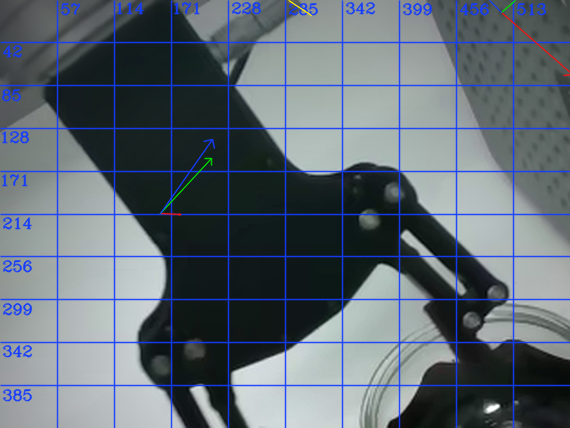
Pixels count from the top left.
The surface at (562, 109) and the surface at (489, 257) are 0.11 m apart.
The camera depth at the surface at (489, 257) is 0.44 m.
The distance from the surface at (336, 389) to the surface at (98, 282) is 0.17 m.
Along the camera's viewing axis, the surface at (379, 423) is 0.34 m out.
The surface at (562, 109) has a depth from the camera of 0.34 m.
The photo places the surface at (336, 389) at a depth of 0.42 m.
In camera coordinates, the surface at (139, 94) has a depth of 0.26 m.
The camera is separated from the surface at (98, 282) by 0.54 m.
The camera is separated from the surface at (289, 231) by 0.29 m.
